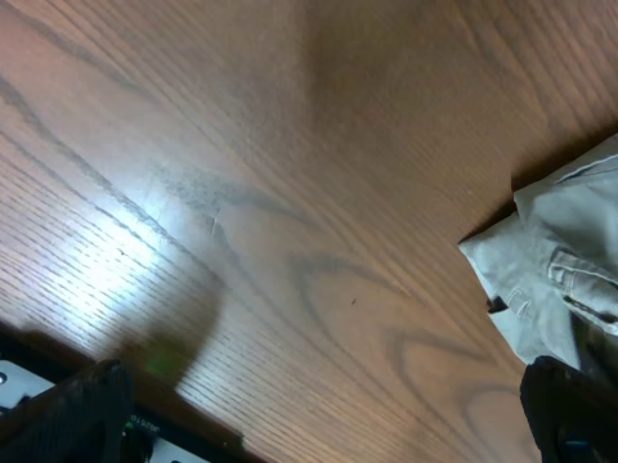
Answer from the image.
- From this vantage point, how far off is the surface at (353, 37)?
- 0.298 m from the camera.
- How far is the surface at (164, 257) from me, looking through this camera?
- Looks like 0.322 m.
- Estimate depth: the surface at (516, 72).
- 0.318 m or so.
- Judge whether the surface at (469, 367) lies more than 0.9 m away from the camera.
- no
- How far off is the surface at (334, 260) from whoever took this picture?
- 0.339 m or so.
- how about the surface at (86, 317), is it farther than 0.2 m from the camera
- yes
- Tell me if the surface at (460, 34) is nearer to the camera than 0.1 m.
- no
- Estimate the real-world distance between the surface at (460, 34) and the surface at (334, 260).
- 0.197 m
